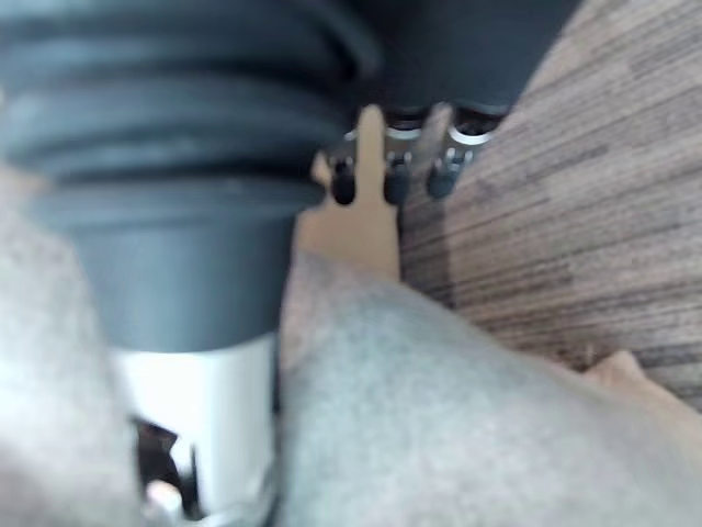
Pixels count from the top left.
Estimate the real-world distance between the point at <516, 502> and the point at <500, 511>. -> 0.005 meters
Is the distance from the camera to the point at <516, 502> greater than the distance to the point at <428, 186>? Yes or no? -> no
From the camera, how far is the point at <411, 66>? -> 0.067 meters
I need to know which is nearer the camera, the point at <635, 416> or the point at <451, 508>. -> the point at <451, 508>
